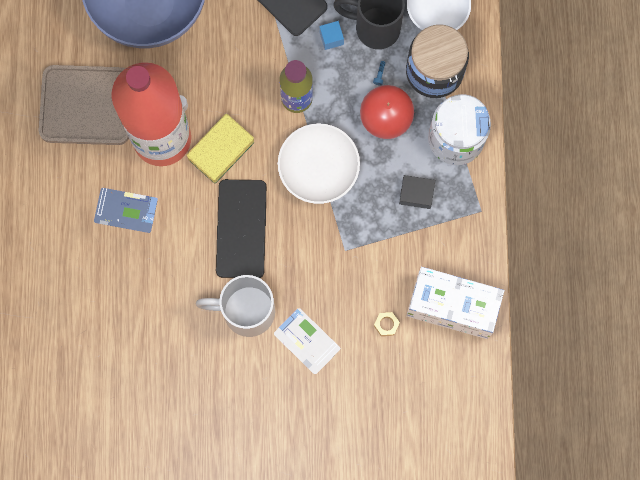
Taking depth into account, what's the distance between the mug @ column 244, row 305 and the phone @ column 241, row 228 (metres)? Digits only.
0.11
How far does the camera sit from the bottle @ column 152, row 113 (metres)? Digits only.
2.01
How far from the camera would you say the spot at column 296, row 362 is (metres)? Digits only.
2.21
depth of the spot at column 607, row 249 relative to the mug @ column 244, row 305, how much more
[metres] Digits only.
0.91
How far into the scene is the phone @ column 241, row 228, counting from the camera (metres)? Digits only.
2.23
